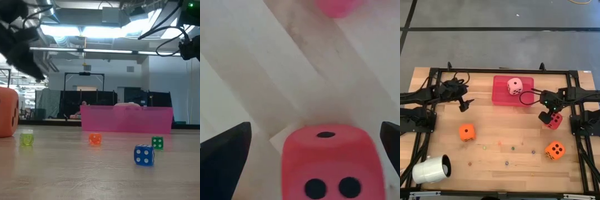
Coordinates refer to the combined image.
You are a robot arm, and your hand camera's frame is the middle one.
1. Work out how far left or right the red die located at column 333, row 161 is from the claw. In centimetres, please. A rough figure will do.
right 1 cm
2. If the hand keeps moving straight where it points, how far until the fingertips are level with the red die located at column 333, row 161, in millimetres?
7 mm
